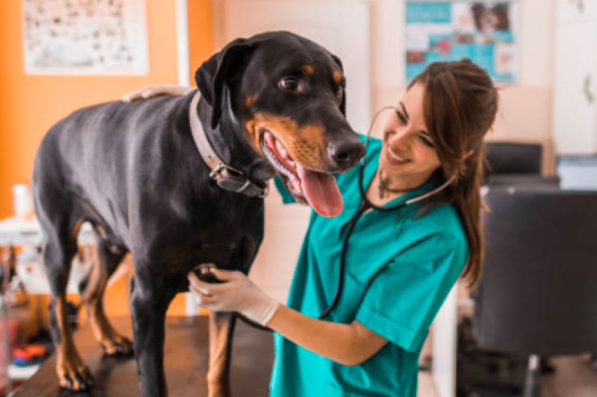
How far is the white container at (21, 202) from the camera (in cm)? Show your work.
Opposite edges: (20, 183), (24, 217)
True span ≈ 13.2 cm
Span in pixels = √((24 - 20)² + (217 - 183)²) = 34 px
Focal length ≈ 510 px
Distance from the camera = focal length × true span / span in pixels = 510 × 13.2 / 34 = 198.0 cm
